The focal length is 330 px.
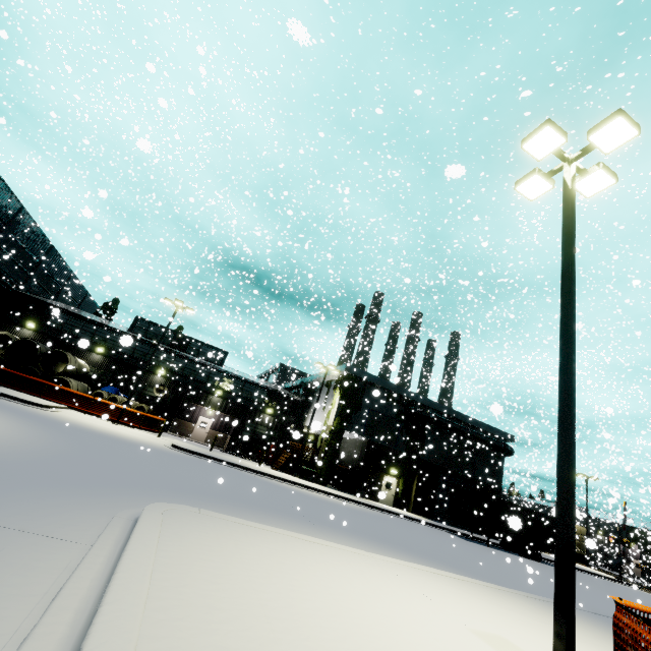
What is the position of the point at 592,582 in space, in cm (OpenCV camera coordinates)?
(1958, 1884, 2388)

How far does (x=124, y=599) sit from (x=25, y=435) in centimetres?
1053

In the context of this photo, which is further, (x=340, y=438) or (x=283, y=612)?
(x=340, y=438)

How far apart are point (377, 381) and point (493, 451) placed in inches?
664

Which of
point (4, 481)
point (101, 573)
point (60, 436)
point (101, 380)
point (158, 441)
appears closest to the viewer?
point (101, 573)

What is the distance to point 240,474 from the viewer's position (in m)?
18.8

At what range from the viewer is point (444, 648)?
417 centimetres

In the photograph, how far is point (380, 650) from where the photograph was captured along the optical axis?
3.61m

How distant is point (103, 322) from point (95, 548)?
35.3m

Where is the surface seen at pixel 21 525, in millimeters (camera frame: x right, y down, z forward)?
(-4088, 2691, 4383)

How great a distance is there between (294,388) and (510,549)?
29033 millimetres

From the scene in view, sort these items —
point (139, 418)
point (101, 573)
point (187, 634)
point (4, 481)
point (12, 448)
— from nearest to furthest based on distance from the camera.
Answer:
point (187, 634) < point (101, 573) < point (4, 481) < point (12, 448) < point (139, 418)

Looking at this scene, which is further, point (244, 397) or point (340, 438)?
point (244, 397)

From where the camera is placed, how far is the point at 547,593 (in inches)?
502

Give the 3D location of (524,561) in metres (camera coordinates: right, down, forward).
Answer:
(13.63, 16.21, 22.31)

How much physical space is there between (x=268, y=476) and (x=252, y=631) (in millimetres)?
20467

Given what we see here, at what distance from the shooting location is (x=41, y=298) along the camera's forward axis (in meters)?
32.9

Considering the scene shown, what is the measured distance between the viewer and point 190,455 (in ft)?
66.4

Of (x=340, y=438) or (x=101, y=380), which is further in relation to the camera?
(x=101, y=380)

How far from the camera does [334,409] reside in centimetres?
3012

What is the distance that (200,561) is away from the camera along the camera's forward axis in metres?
4.36

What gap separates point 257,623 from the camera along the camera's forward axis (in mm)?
3328

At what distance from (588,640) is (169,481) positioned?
11.2 metres
